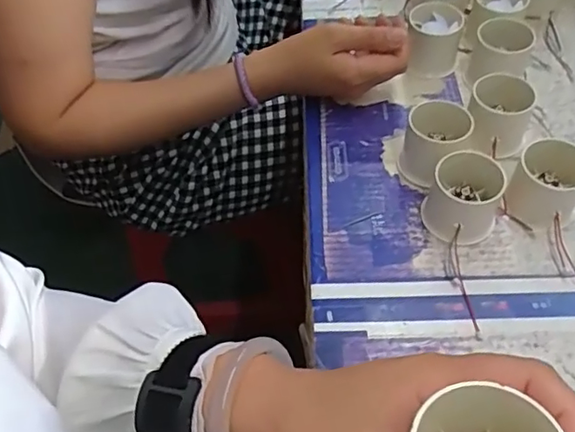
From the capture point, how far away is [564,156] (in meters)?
0.427

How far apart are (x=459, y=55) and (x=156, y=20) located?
1.010 feet

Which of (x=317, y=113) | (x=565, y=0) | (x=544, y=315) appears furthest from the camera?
(x=565, y=0)

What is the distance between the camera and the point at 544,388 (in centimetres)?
19.4

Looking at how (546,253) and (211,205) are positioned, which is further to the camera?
(211,205)

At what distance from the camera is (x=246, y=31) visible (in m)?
0.766

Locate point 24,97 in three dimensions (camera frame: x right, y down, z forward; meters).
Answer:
(-0.235, -0.106, 0.497)

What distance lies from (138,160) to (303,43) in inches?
10.90

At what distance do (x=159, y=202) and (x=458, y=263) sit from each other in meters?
0.390

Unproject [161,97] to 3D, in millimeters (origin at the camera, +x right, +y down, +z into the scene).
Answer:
(-116, -110, 513)

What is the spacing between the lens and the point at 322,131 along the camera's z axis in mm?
512

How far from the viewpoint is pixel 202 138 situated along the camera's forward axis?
0.659 metres

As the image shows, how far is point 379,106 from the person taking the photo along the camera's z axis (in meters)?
0.526

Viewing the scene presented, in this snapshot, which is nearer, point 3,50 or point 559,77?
point 3,50

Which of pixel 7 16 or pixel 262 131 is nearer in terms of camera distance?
pixel 7 16

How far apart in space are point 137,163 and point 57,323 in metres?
0.358

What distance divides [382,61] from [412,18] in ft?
0.303

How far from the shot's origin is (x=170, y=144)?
65.3 cm

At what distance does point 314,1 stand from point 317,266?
34.2cm

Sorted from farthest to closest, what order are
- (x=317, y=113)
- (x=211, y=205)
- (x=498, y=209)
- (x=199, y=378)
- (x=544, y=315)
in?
(x=211, y=205), (x=317, y=113), (x=498, y=209), (x=544, y=315), (x=199, y=378)

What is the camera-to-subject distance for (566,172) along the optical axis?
43.2cm

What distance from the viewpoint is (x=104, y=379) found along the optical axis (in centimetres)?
29.9

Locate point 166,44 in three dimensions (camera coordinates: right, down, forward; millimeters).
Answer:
(-131, -186, 604)
